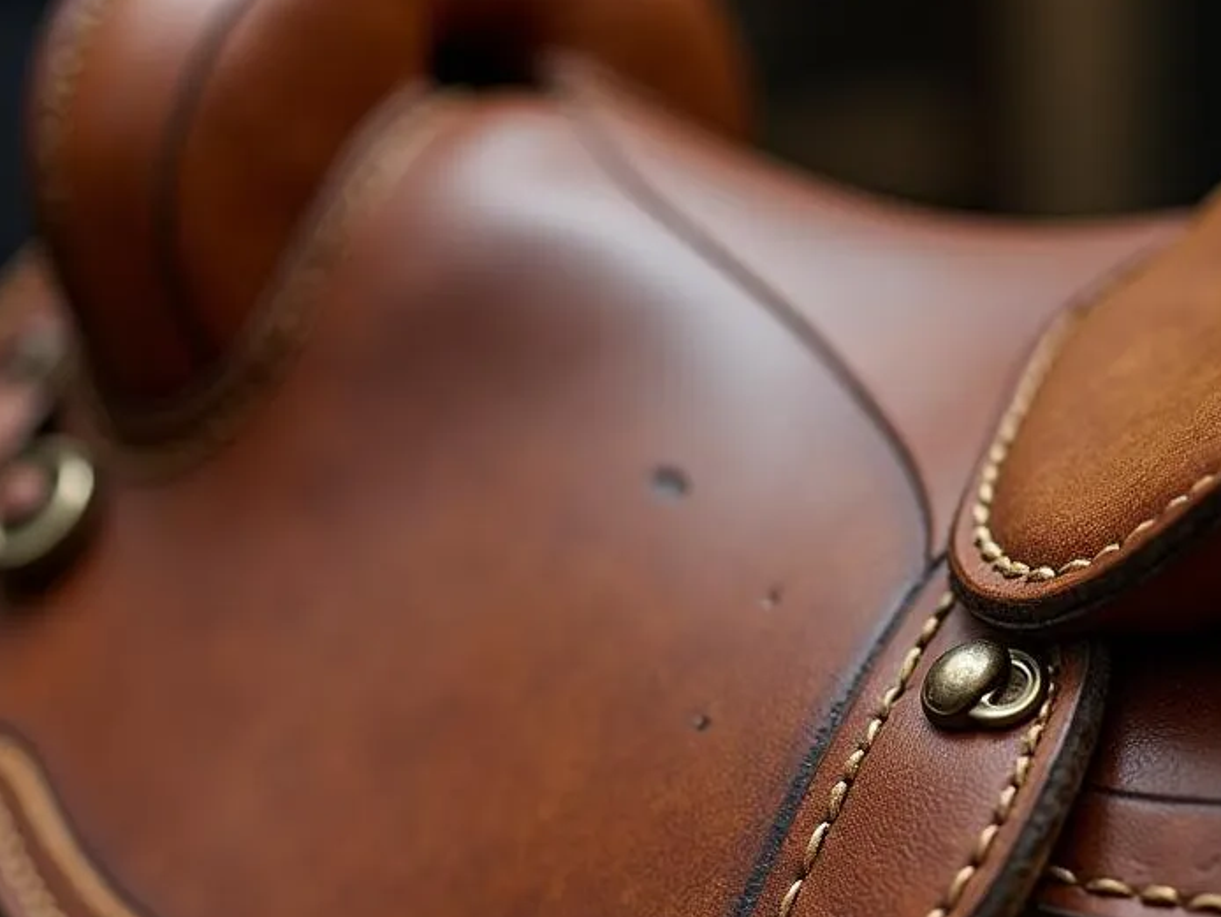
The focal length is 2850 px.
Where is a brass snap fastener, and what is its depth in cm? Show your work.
Pixel: (984, 685)
Opposite edges: (926, 694), (1047, 678)
Size in pixels = √((1047 − 926)² + (694 − 678)²) = 122 px
Physical size ≈ 2.5 cm
Distance from the camera = focal length × physical size ÷ size in pixels = 2850 × 2.5 ÷ 122 = 58.4 cm
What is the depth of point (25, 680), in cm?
77.2
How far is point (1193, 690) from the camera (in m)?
0.578
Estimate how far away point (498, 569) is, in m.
0.709
